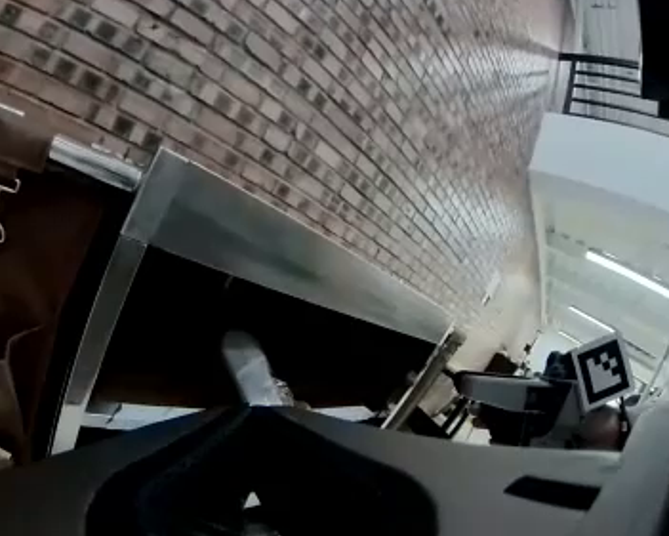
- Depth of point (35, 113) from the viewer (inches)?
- 13.5 in
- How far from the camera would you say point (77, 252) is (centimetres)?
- 17.9 cm
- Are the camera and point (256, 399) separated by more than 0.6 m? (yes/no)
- no
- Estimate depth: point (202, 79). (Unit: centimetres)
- 57.0 cm
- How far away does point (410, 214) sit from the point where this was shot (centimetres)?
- 135.4 cm
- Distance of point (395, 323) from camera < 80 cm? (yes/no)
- yes
